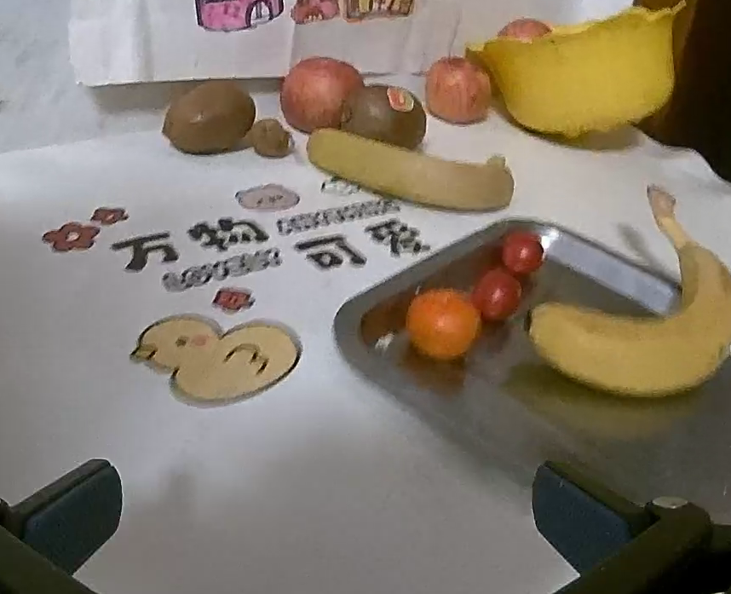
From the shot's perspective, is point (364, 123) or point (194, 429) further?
point (364, 123)

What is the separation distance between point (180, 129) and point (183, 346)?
205 millimetres

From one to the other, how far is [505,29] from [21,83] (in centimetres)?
44.6

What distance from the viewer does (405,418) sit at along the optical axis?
252mm

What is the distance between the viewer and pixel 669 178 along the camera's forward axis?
21.84 inches

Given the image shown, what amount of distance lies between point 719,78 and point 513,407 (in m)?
0.681

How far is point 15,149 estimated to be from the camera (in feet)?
1.301

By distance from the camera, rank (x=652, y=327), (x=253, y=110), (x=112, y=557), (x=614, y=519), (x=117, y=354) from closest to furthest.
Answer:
(x=614, y=519), (x=112, y=557), (x=117, y=354), (x=652, y=327), (x=253, y=110)

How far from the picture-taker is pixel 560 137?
0.594 m

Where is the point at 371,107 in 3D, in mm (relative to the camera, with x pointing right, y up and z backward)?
(5, 135, -442)

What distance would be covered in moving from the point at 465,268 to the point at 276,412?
0.145m

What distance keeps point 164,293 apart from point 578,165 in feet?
1.290

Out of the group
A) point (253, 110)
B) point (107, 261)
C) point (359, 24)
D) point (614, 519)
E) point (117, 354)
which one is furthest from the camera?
point (359, 24)

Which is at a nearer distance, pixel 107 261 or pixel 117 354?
pixel 117 354

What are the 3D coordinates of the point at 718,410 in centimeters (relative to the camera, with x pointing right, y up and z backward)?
(17.8, -5.5, -28.2)

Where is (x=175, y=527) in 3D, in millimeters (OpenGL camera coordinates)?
(-62, -76, -194)

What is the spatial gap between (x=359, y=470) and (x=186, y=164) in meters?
0.271

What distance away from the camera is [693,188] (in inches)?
21.55

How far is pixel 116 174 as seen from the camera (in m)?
0.390

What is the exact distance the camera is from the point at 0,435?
0.684 ft

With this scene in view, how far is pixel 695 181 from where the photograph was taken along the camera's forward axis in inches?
22.21

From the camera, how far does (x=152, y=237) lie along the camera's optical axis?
0.335 metres

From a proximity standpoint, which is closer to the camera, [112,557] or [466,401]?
[112,557]
